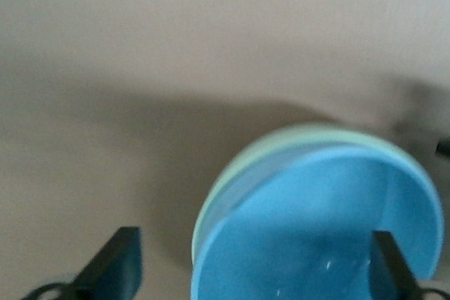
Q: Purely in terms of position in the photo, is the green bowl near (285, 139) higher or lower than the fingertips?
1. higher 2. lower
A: 1
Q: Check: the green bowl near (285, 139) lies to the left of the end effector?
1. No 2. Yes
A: 1
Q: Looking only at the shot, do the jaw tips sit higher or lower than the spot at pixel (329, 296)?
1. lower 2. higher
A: 2
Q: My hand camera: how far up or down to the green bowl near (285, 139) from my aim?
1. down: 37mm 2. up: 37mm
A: 2
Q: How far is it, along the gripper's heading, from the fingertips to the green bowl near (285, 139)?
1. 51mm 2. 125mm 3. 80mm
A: 1
